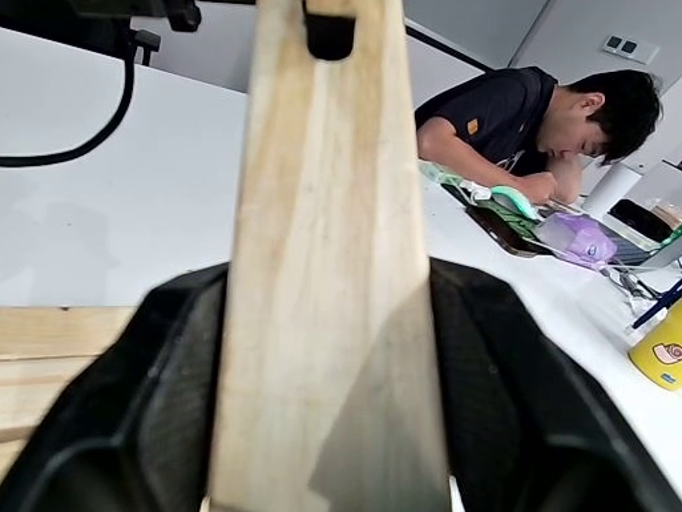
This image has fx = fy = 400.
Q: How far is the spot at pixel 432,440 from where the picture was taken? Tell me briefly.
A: 70 millimetres from the camera.
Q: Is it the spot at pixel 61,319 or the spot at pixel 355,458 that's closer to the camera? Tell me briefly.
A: That's the spot at pixel 355,458.
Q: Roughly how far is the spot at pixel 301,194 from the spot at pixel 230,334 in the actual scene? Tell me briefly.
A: My estimate is 31 millimetres.
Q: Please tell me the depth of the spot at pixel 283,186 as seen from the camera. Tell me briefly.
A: Somewhere near 83 millimetres.
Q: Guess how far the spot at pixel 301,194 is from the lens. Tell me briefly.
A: The spot at pixel 301,194 sits about 83 millimetres away.
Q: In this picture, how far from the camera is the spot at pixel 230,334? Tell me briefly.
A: The depth is 73 millimetres.
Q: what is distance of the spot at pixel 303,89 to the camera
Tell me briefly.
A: Close to 89 millimetres.
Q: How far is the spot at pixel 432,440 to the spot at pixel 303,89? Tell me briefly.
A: Just about 75 millimetres.
